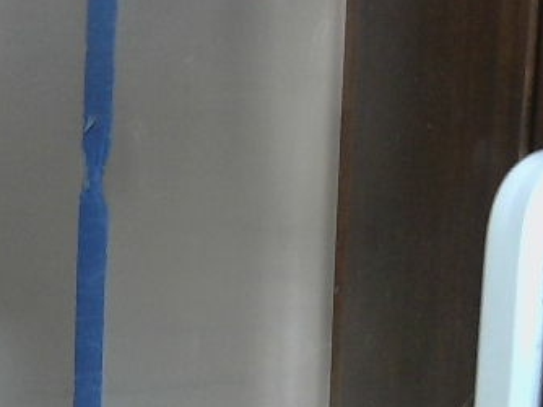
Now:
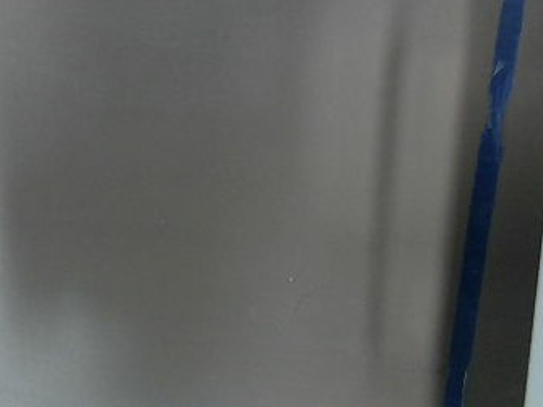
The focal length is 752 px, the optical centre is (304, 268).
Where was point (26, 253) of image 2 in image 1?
out of view
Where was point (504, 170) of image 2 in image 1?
[114, 232]
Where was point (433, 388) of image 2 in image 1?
out of view
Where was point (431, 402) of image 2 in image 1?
out of view
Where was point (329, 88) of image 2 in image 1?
out of view
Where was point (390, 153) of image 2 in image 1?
out of view
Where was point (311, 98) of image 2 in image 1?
out of view
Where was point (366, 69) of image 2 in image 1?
out of view
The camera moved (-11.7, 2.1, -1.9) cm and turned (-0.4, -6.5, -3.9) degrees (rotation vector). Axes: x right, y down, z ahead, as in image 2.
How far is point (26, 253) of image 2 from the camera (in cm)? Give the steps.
In image 1: out of view, so can't triangulate
Depth by eye: about 25.4 cm
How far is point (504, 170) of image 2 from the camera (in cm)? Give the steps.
In image 1: (114, 232)
Lens distortion: small
Corrected for the turn = (114, 232) rotated by (0.4, 6.5, 3.9) degrees = (205, 218)
Disparity in x = 205 - 504 = -299 px
Pixels from centre = 205 - 304 = -99 px
Depth = (focal length * move right - pixels from centre * move ahead) / disparity = (752 * (-11.7) - (-99) * (-1.9)) / (-299) = (-8798.4 - 188.1) / (-299) = -8986.5 / (-299) = 30.1 cm
